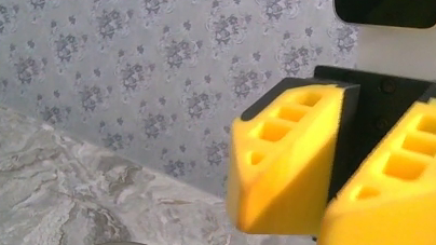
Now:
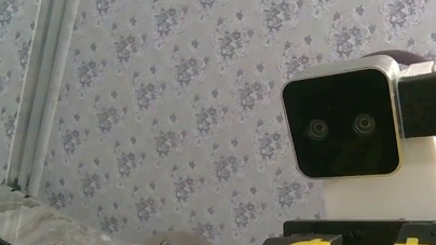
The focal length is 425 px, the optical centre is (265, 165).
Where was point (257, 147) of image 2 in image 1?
[212, 31]
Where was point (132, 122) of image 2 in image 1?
out of view
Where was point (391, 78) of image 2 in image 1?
moved
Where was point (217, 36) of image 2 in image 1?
out of view
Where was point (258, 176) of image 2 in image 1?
[213, 64]
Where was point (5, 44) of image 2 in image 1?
out of view
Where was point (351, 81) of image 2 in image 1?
moved
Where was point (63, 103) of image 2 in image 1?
out of view
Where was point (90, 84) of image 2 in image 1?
out of view
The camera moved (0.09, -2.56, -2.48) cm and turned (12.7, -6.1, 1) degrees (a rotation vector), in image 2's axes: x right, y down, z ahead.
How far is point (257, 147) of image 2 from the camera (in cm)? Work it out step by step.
Match in image 1: (212, 31)
Lens distortion: small
Without the rotation = (212, 31) rotated by (-12.7, 6.1, -1) degrees = (258, 130)
Shift in y = 130 - 147 = -17 px
Pixels from centre = 130 - 165 = -35 px
Depth = (focal length · move down - pixels from centre · move ahead) / shift = (425 · (-2.56) - (-35) · (-2.48)) / (-17) = (-1088 - 86.8) / (-17) = -1174.8 / (-17) = 69.1 cm
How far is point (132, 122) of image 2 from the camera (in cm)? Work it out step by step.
Match in image 1: out of view, so can't triangulate
Estimated depth ≈ 74.5 cm
